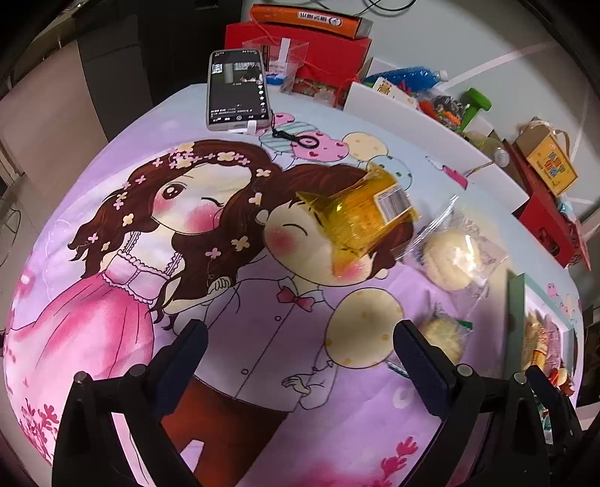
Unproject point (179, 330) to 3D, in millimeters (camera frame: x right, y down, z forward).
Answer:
(-82, 50, 138)

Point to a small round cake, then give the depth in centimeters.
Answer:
(442, 337), 14.2 centimeters

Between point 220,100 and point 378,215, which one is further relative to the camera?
point 220,100

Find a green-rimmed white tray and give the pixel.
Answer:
(515, 299)

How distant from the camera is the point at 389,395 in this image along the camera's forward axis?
141mm

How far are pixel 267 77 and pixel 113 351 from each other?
1.390 feet

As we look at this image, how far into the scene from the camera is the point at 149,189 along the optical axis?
6.82 inches

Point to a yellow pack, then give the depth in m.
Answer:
[359, 221], 0.154 m

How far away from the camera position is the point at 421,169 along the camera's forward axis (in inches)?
10.08

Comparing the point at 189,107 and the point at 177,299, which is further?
the point at 189,107

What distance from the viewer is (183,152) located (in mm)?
195

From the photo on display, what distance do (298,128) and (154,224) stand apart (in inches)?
7.64

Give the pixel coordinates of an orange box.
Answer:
(311,18)

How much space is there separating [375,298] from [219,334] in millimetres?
117

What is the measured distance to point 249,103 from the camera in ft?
0.747

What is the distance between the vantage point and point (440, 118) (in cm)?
40.1

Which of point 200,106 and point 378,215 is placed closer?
point 378,215

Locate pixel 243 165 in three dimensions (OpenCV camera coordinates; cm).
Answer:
(-5.2, -8.7, 19.9)

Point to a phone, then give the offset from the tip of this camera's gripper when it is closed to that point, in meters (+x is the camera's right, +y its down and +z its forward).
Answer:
(237, 90), offset (-0.076, -0.244, 0.095)

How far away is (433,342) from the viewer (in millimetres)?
141

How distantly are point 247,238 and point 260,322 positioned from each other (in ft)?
0.207

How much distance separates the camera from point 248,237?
0.172m
